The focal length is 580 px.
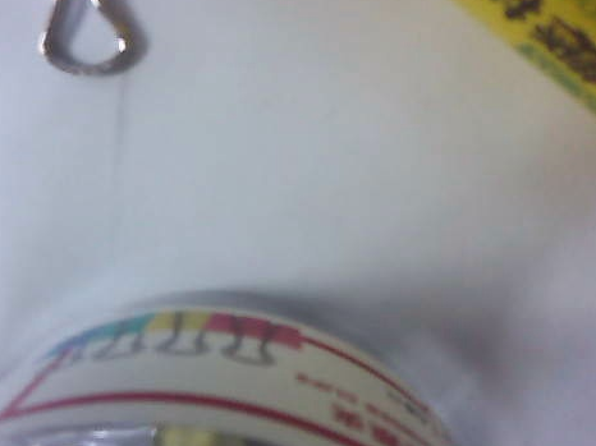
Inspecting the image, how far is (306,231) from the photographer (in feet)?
0.329

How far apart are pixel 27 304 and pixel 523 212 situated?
3.49 inches

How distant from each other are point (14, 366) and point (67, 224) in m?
0.030

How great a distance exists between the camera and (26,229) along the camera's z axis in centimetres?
10.1

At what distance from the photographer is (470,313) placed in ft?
0.336

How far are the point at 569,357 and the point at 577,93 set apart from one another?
50mm

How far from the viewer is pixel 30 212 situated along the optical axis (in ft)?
0.330

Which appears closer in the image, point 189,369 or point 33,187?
point 189,369

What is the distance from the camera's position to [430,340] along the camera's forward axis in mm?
104

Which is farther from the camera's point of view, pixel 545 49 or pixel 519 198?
pixel 519 198

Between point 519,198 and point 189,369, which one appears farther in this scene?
point 519,198

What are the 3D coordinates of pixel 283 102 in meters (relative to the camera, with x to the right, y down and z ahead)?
(-0.002, -0.020, 0.096)

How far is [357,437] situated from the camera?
76mm

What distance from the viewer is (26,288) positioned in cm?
10.3

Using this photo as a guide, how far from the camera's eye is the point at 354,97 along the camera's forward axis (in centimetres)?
9.6

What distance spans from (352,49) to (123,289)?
5.7cm

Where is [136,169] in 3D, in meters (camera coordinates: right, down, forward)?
(-0.028, -0.009, 0.099)

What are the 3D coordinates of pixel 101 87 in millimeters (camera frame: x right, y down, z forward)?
(-33, -23, 96)

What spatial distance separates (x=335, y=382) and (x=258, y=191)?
0.035 m

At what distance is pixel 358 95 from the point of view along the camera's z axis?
96 mm

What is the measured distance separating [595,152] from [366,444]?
6.0 cm
